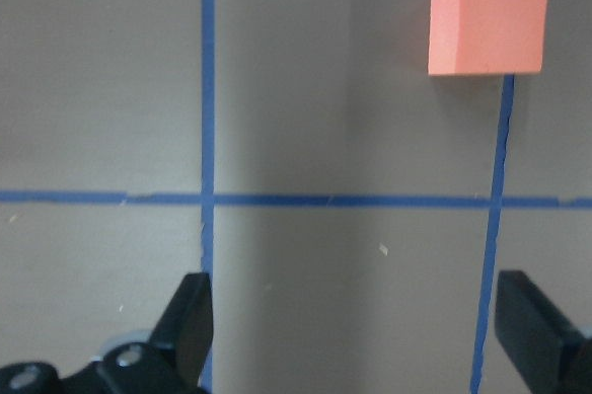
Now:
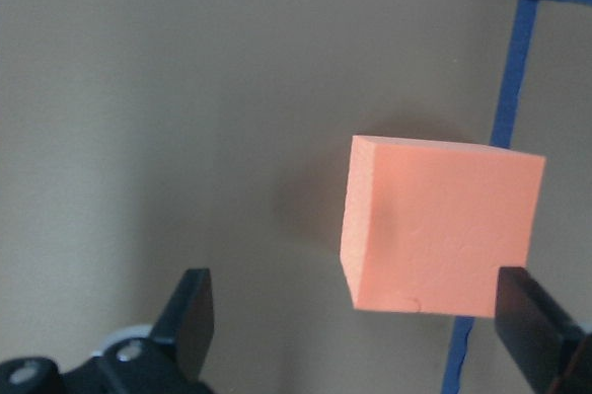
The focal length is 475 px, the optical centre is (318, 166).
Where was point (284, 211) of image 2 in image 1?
[392, 49]
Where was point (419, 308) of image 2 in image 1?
[488, 69]
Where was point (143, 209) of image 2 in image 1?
[308, 56]
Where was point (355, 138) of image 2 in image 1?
out of view
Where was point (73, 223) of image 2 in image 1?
[267, 69]
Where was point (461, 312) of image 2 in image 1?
[511, 70]
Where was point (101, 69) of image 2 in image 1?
out of view
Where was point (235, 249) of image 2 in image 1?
[365, 76]
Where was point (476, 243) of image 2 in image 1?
[516, 30]
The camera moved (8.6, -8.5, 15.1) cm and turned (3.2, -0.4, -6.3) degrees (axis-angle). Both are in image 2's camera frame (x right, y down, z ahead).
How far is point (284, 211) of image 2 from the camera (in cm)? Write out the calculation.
Match in image 1: (392, 49)
Lens distortion: small
Without the rotation = (392, 49) rotated by (-3.2, 0.4, 6.3) degrees = (405, 85)
Disparity in y = 85 - 211 = -126 px
Pixels from centre = 85 - 166 = -81 px
Depth = (focal length × move down - pixels from centre × move ahead) / disparity = (475 × (-8.5) - (-81) × 15.1) / (-126) = (-4037.5 - (-1223.1)) / (-126) = -2814.4 / (-126) = 22.3 cm
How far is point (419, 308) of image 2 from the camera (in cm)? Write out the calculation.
Match in image 1: (488, 69)
Lens distortion: small
Without the rotation = (488, 69) rotated by (-3.2, 0.4, 6.3) degrees = (498, 115)
Disparity in y = 115 - 308 = -193 px
Pixels from centre = 115 - 166 = -51 px
Depth = (focal length × move down - pixels from centre × move ahead) / disparity = (475 × (-8.5) - (-51) × 15.1) / (-193) = (-4037.5 - (-770.1)) / (-193) = -3267.4 / (-193) = 16.9 cm
